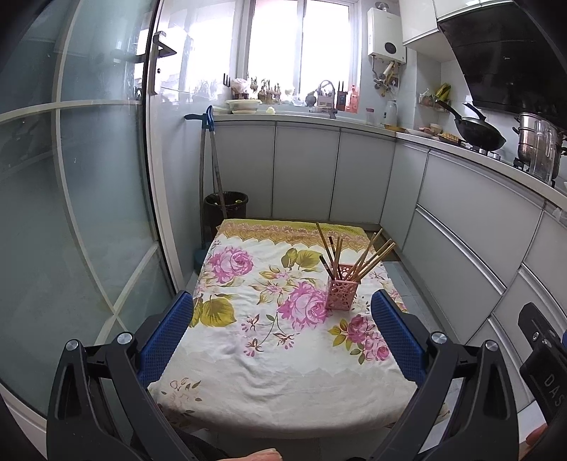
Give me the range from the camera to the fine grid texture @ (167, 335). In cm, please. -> Somewhere near 8 centimeters.
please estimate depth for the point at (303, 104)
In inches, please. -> Maybe 66 inches.
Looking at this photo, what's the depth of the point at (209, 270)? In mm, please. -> I'd estimate 647 millimeters.
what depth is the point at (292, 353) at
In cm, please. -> 42 centimeters.
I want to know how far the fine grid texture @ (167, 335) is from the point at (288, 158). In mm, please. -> The distance is about 1346 millimeters.
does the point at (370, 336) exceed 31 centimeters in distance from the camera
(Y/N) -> Y.
